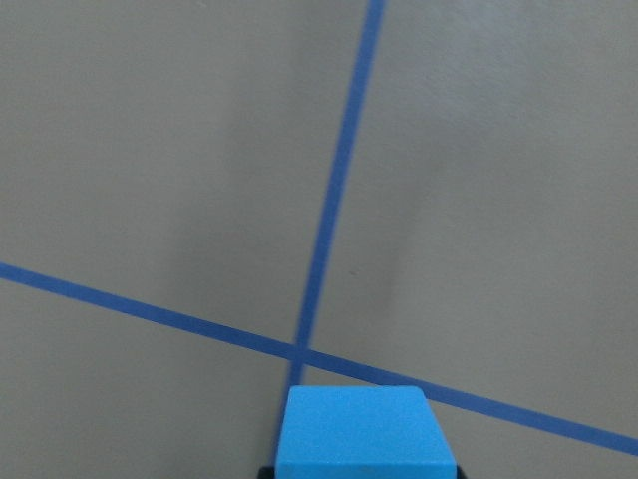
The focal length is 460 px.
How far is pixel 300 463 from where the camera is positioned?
0.122m

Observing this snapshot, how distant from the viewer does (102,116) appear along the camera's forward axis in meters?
0.287

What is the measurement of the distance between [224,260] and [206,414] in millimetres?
99

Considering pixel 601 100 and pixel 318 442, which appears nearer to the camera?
pixel 318 442

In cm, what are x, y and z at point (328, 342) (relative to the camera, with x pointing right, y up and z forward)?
(0.6, -6.4, 28.1)

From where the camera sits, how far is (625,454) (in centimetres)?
26.8

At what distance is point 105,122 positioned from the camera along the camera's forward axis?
0.287m

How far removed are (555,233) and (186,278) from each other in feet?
0.727

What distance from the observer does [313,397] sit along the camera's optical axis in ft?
0.508

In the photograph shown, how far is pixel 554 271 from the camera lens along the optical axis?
0.265m

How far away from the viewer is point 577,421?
26.9 cm

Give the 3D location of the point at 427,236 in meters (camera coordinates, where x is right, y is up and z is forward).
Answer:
(0.064, 0.001, 0.271)

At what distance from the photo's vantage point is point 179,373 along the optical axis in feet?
0.956

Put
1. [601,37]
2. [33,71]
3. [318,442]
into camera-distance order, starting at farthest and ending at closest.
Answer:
[33,71] → [601,37] → [318,442]

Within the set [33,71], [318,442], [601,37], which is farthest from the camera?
[33,71]

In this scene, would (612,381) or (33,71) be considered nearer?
(612,381)

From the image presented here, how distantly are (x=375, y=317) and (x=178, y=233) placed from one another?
0.132 metres

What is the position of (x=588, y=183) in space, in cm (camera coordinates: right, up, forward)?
(15.3, 3.1, 26.1)

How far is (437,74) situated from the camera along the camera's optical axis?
265 mm

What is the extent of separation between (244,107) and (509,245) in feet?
0.580

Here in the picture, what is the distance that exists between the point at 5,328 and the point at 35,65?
0.171 metres

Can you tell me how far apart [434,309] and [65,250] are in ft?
0.769
